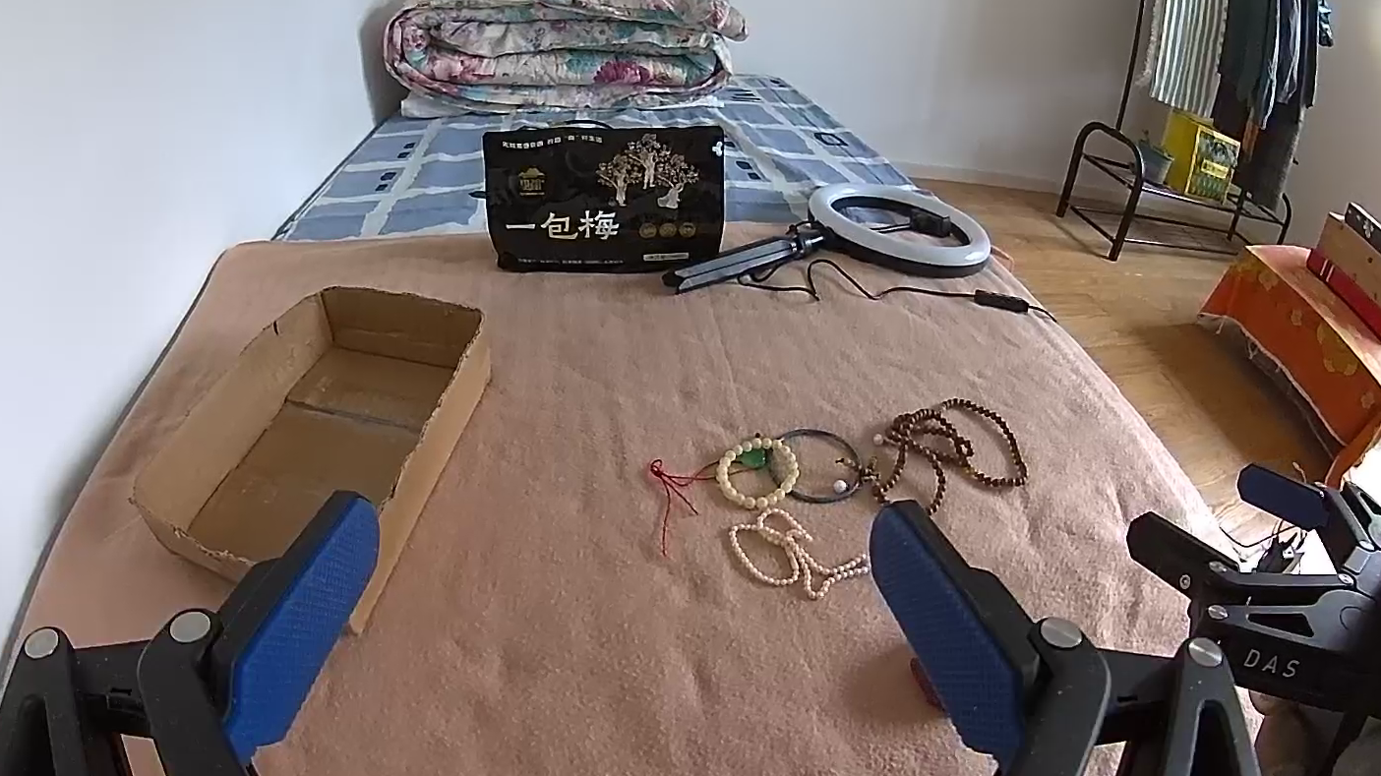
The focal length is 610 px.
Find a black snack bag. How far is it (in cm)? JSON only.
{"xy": [607, 211], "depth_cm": 59.8}
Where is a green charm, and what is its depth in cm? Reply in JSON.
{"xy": [752, 458], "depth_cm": 42.4}
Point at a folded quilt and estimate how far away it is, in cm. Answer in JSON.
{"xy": [563, 39], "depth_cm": 114.3}
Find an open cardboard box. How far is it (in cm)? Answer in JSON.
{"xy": [322, 418], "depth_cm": 43.1}
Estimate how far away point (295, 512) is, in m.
0.354
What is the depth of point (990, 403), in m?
0.463
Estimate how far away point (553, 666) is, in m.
0.292
